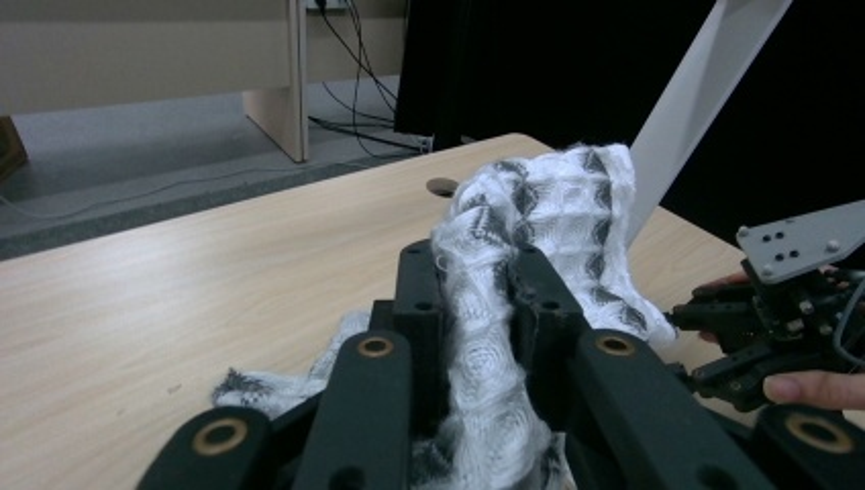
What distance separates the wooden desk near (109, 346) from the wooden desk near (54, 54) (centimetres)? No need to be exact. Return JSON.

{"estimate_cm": 126}

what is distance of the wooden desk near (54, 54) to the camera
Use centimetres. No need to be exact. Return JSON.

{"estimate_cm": 115}

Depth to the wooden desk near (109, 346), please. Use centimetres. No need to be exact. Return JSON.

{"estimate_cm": 32}

